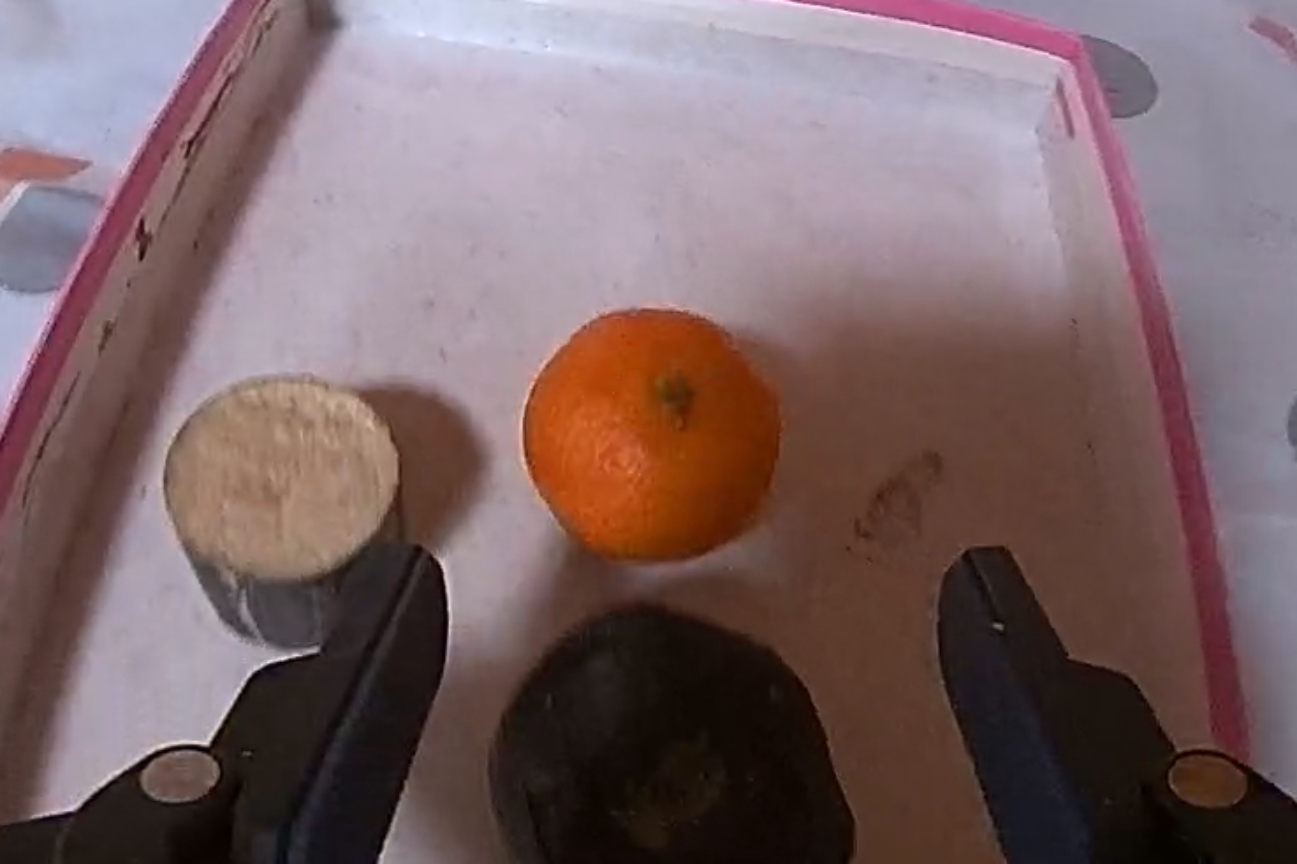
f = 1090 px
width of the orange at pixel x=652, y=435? Something like 3.8cm.
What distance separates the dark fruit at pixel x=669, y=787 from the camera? That's 12.5cm.
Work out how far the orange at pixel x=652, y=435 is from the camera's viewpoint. The orange at pixel x=652, y=435 sits about 15.1cm away.
